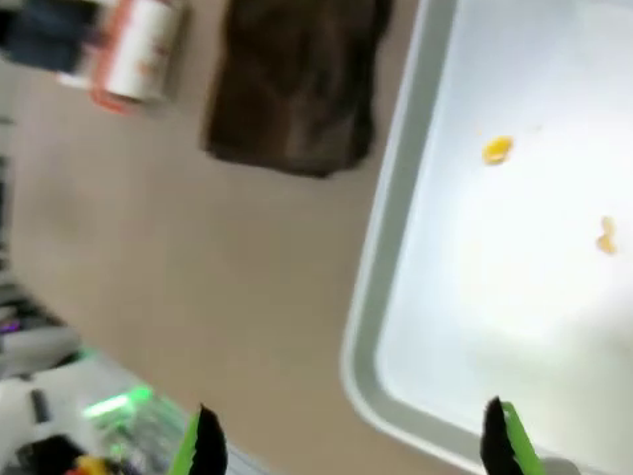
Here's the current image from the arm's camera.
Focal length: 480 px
Operator: What distance separates pixel <47, 281> from the camera? Answer in centimeters. Answer in JSON.
Robot: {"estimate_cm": 68.4}
Operator: Tell me the distance from the viewpoint to pixel <394, 255>. Answer in centimeters. Answer in JSON.
Robot: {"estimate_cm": 33.7}
Operator: What distance is pixel <199, 193> from the camera at? Answer in centimeters. Answer in JSON.
Robot: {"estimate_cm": 46.6}
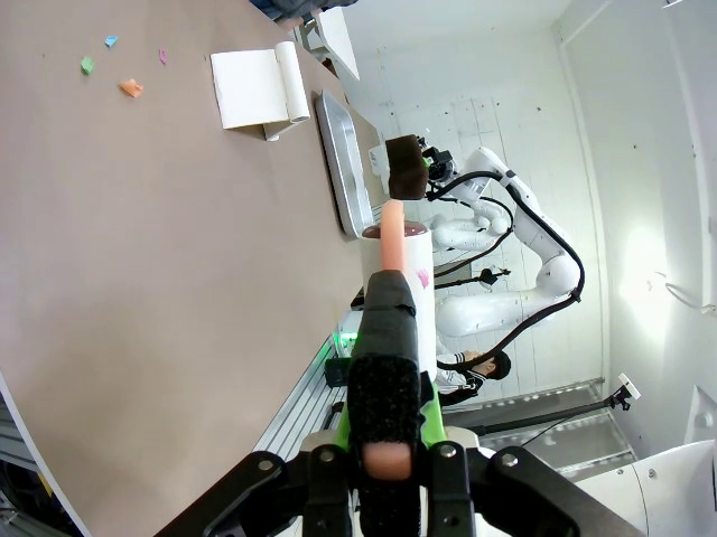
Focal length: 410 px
Operator: What distance separates pixel <676, 300> from the camera? Answer in centimeters. Answer in JSON.
Robot: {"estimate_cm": 238.9}
Operator: Tell me the distance from the viewpoint to pixel <546, 482>. Answer in centimeters. Answer in JSON.
Robot: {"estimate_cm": 8.0}
Operator: What distance is pixel <84, 474> from the camera at? Answer in centimeters. Answer in JSON.
Robot: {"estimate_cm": 18.6}
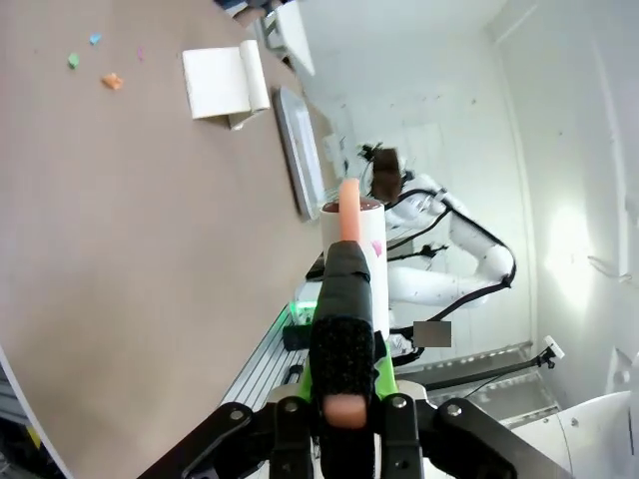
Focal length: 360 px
Operator: What distance separates pixel <615, 281> from the camera? Answer in centimeters. Answer in JSON.
Robot: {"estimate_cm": 213.7}
Operator: Tell me the distance from the viewpoint to pixel <266, 96>. Answer in centimeters. Answer in JSON.
Robot: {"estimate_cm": 48.4}
Operator: What distance is pixel <259, 163> from the camera at? Answer in centimeters. Answer in JSON.
Robot: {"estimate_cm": 67.6}
